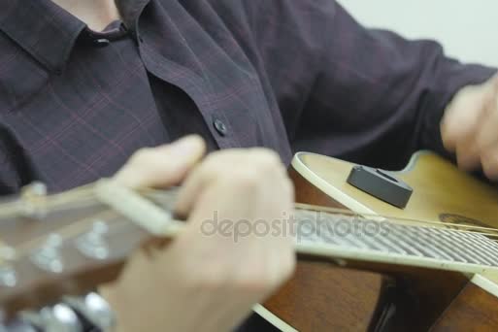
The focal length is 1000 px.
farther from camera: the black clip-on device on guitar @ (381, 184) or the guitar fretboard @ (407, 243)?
The black clip-on device on guitar sits farther back.
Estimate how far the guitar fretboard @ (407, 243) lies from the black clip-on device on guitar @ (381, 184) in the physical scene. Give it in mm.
About 201mm, straight-line.
